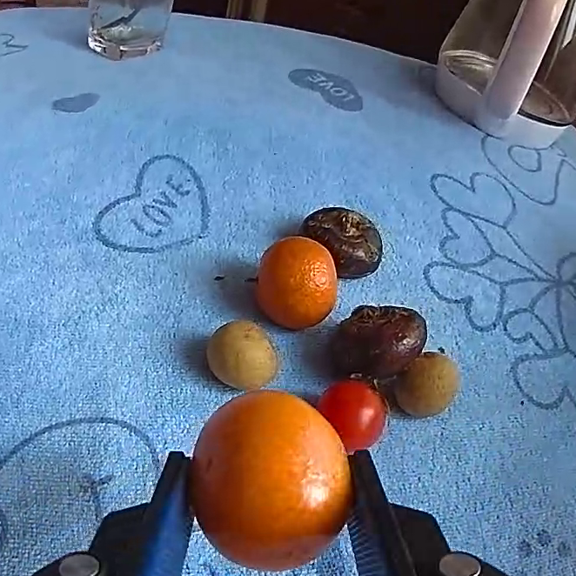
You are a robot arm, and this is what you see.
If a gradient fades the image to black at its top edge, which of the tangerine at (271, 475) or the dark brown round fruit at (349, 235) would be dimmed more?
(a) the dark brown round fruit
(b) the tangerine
a
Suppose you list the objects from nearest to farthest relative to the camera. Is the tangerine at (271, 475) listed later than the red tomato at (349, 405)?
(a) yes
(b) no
b
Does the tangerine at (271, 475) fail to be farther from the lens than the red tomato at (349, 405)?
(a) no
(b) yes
b
